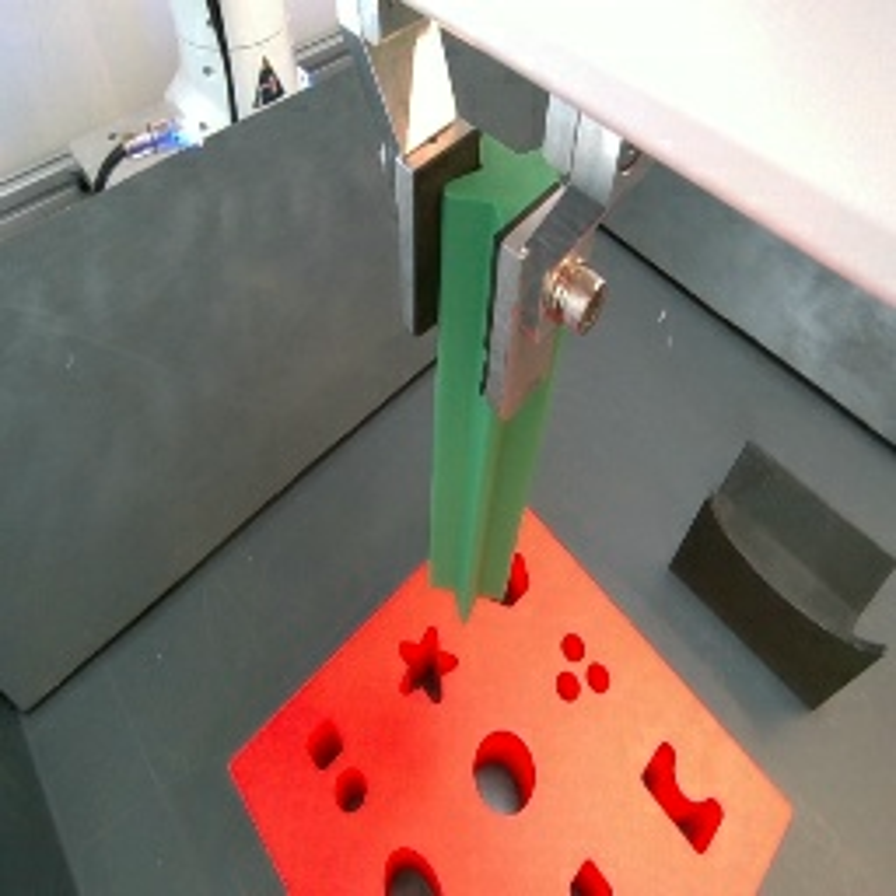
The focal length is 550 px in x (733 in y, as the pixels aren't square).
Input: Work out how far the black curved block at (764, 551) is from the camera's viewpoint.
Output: roughly 43.7 centimetres
